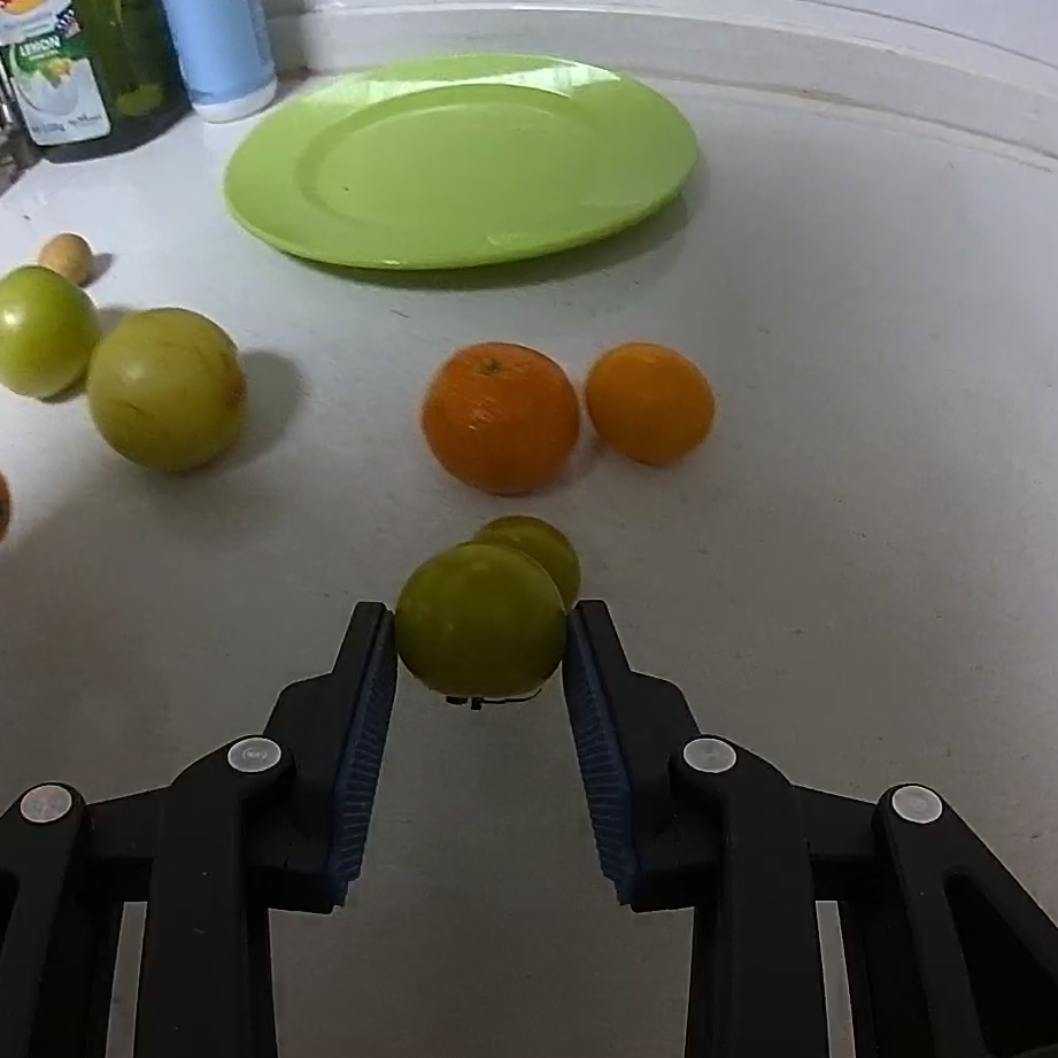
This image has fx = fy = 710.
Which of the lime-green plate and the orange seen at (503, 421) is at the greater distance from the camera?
the lime-green plate
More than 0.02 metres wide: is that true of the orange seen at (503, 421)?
yep
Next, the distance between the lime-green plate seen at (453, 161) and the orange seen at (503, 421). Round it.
0.20 metres
